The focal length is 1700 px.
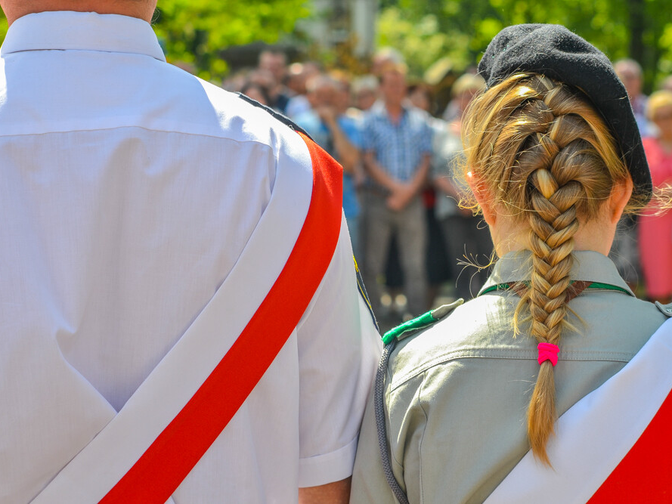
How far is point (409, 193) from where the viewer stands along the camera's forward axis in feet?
45.0

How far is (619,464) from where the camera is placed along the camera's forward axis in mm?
2795

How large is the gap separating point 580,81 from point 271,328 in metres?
0.70

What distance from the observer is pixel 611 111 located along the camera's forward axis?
3.03 meters

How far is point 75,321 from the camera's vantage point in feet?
8.64

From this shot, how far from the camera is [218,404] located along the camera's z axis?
2790 mm

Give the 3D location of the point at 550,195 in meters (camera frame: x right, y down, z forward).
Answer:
(0.37, -0.10, 2.94)

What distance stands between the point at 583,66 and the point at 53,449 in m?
1.14

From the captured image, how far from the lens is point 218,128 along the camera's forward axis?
2790 mm

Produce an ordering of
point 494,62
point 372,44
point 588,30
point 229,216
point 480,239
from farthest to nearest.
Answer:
point 372,44 > point 588,30 > point 480,239 > point 494,62 > point 229,216

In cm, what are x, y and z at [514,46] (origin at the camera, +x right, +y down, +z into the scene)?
(34, -39, 319)

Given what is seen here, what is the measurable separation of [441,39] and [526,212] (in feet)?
195

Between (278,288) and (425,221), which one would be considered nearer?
(278,288)

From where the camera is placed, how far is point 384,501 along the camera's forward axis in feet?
10.0

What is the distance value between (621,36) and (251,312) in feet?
95.7

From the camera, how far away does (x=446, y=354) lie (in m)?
3.02

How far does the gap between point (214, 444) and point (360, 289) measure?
61cm

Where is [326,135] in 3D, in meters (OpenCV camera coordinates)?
(-0.07, -0.93, 13.55)

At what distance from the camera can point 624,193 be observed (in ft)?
10.3

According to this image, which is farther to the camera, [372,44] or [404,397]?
[372,44]

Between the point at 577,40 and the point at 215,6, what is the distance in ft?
53.1

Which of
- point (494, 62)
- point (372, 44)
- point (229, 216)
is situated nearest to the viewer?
point (229, 216)

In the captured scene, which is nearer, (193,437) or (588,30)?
(193,437)
